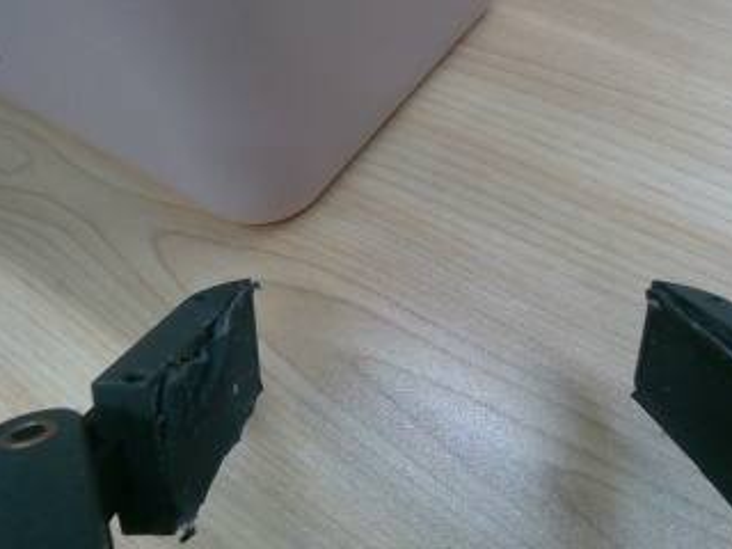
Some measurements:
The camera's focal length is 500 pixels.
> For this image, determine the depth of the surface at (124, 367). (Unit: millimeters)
That's 66 mm.
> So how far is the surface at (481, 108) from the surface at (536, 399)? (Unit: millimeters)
Best guess: 97 mm.
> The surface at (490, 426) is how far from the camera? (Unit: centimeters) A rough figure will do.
Depth: 11 cm.
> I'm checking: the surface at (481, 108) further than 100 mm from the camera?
Yes
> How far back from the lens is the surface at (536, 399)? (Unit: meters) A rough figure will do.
It's roughly 0.11 m from the lens.
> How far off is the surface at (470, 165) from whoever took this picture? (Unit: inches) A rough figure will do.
Its depth is about 6 in.
